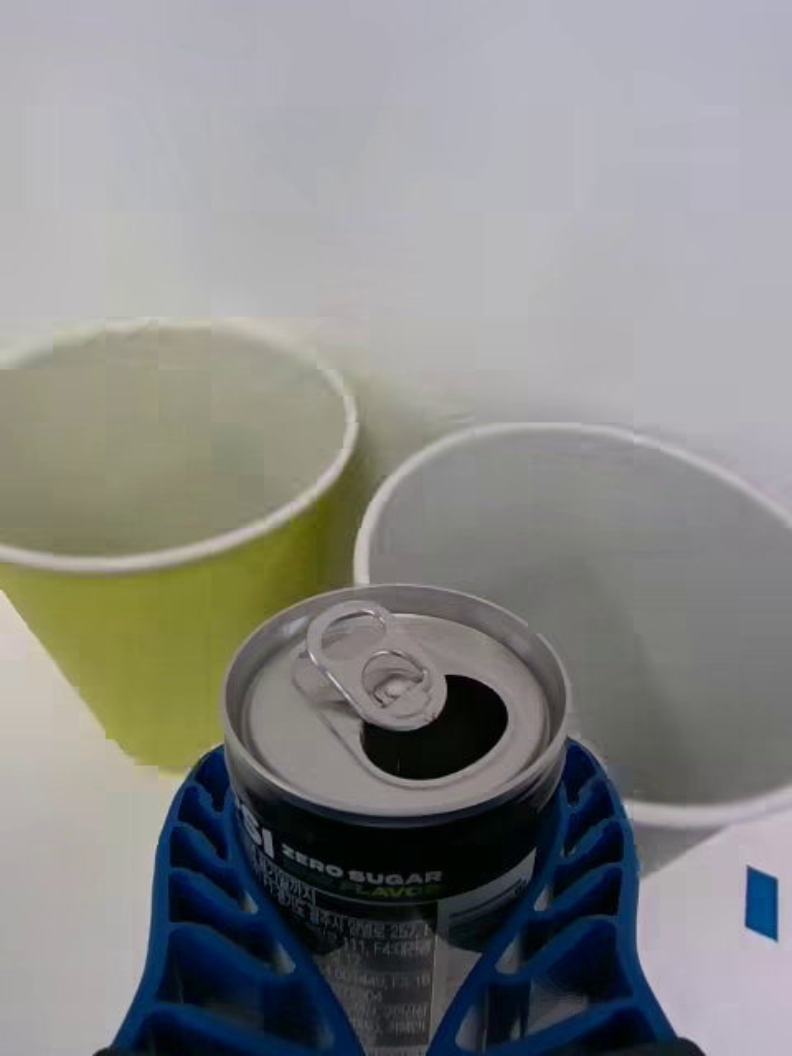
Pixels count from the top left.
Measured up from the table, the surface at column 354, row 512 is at 11.8 cm.
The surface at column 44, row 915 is 0.0 cm above the table.
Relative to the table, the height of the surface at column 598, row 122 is 36.2 cm.
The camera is 41.6 cm above the table.
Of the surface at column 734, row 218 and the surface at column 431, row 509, the surface at column 734, row 218 is higher.
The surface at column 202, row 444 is 15.0 cm above the table.
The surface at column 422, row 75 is 36.9 cm above the table.
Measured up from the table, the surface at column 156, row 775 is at 0.0 cm.
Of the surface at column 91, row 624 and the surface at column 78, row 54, the surface at column 91, row 624 is lower.
